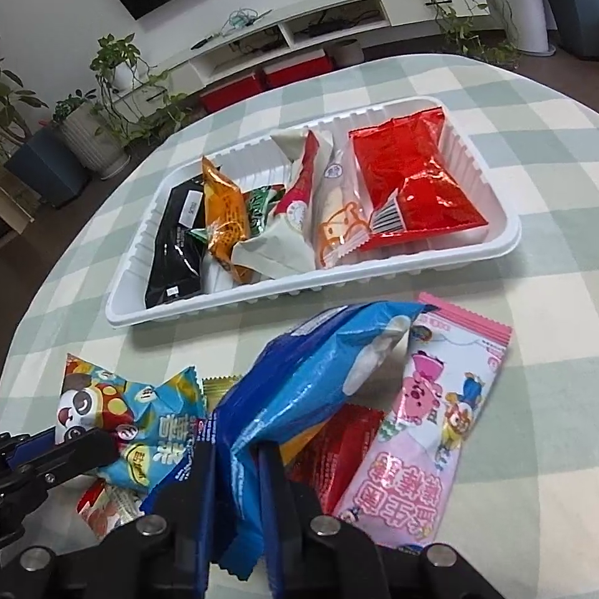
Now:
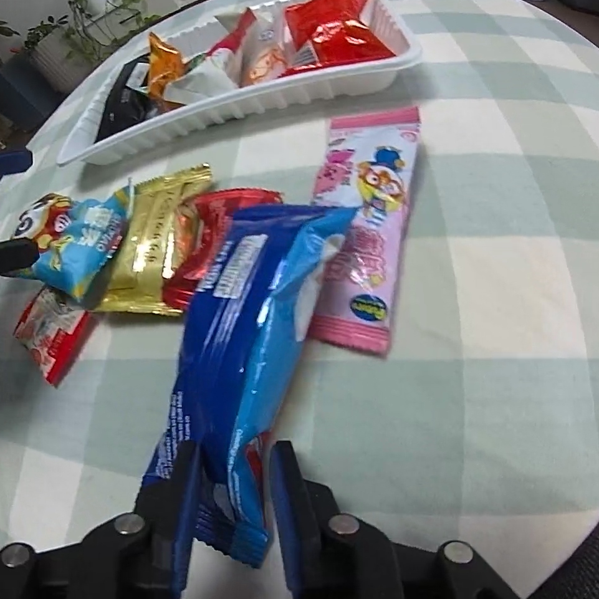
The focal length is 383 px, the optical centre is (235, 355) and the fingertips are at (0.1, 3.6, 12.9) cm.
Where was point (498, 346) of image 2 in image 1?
[565, 586]
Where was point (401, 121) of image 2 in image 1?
[490, 336]
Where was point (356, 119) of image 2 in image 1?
[445, 309]
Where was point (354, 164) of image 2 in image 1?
[442, 391]
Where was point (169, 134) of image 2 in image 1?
[236, 301]
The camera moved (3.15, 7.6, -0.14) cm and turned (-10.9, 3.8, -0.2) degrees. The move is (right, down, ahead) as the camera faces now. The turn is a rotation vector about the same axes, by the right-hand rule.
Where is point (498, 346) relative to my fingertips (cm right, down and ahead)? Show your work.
Match in image 1: (565, 586)
Lens distortion: too large to triangulate
Depth ~ 11.2 cm
Right of the camera ~ 9.3 cm
Down from the camera ~ -0.3 cm
Offset = (right, down, depth) - fingertips = (9.3, -0.3, 11.2) - (0.1, 3.6, 12.9) = (9.2, -3.9, -1.7) cm
Between the fingers? no
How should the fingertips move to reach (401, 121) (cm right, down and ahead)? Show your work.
Match in image 1: (490, 336)
Lens distortion: too large to triangulate
Depth ~ 14.7 cm
Right of the camera ~ 8.0 cm
Down from the camera ~ -11.3 cm
Offset = (right, down, depth) - fingertips = (8.0, -11.3, 14.7) - (0.1, 3.6, 12.9) = (7.9, -14.9, 1.8) cm
Between the fingers? no
